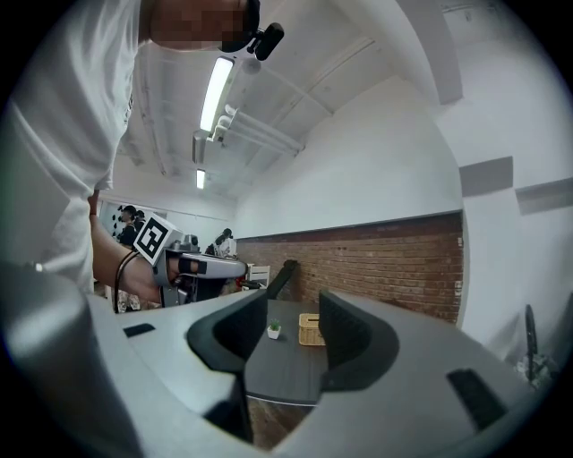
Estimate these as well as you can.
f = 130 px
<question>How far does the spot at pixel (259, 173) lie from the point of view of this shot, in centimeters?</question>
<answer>about 342.3 cm</answer>
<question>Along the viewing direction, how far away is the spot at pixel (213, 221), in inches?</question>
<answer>about 182.0 in</answer>
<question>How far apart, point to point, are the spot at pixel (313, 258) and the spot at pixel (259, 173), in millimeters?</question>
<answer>about 2750 mm</answer>
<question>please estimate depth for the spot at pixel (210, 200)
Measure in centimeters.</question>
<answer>about 460.8 cm</answer>
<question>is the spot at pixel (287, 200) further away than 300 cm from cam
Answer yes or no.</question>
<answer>no</answer>
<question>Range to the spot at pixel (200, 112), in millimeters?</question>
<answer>about 1792 mm</answer>
